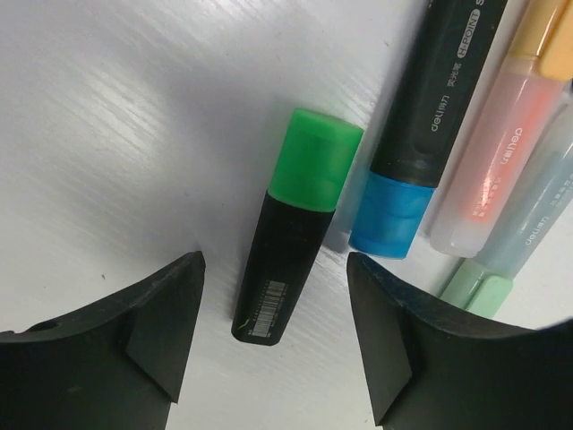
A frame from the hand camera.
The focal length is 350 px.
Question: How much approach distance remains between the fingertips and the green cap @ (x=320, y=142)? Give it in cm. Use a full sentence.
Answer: The approach depth from the fingertips to the green cap @ (x=320, y=142) is about 1.3 centimeters.

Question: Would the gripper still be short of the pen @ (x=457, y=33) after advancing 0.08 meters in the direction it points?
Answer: no

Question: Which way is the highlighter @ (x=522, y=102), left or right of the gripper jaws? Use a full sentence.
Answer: In this image, the highlighter @ (x=522, y=102) sits on the gripper's right.

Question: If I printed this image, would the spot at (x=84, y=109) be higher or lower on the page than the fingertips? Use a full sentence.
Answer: The spot at (x=84, y=109) is higher in the image.

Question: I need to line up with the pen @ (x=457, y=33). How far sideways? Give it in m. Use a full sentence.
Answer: The left/right displacement of the pen @ (x=457, y=33) relative to the tool tip is 0.059 meters to the right.

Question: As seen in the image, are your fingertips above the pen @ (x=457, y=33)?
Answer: No.

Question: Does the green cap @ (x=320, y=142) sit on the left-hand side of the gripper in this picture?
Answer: no

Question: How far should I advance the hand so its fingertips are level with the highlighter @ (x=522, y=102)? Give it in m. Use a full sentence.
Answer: Measured along the approach axis, the fingertips are short of the highlighter @ (x=522, y=102) by 0.026 meters.

